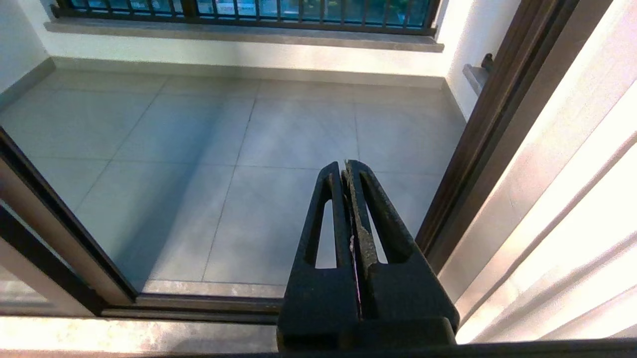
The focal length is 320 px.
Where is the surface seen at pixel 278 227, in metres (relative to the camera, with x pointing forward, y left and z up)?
(1.279, 0.170, -0.188)

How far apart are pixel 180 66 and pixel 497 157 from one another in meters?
2.042

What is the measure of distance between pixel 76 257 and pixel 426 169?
136.1 centimetres

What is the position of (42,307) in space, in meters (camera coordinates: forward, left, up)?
(1.009, 0.897, -0.405)

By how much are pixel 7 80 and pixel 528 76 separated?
2422mm

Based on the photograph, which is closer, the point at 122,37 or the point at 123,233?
the point at 123,233

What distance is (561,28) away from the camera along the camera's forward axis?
1.237ft

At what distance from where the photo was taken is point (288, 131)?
1681 mm

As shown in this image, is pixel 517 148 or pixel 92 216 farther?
pixel 92 216

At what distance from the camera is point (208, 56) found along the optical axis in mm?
1973

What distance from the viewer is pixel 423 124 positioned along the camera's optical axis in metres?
1.751

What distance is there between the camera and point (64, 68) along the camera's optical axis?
2.019 meters

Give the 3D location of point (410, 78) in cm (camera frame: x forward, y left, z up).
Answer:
(205.9, -58.1, 66.2)

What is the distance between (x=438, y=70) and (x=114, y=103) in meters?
1.962

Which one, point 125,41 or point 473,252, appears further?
point 125,41

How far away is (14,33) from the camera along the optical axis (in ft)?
5.704

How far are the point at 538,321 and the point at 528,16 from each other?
1.442ft

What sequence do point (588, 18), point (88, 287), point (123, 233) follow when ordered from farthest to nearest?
1. point (123, 233)
2. point (88, 287)
3. point (588, 18)

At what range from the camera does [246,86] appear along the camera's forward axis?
6.428 feet

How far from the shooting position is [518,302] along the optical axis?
517 mm

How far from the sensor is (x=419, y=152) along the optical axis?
159.2 centimetres

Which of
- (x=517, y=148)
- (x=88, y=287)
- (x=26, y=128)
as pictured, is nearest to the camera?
(x=517, y=148)

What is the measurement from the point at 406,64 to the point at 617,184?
1836 mm
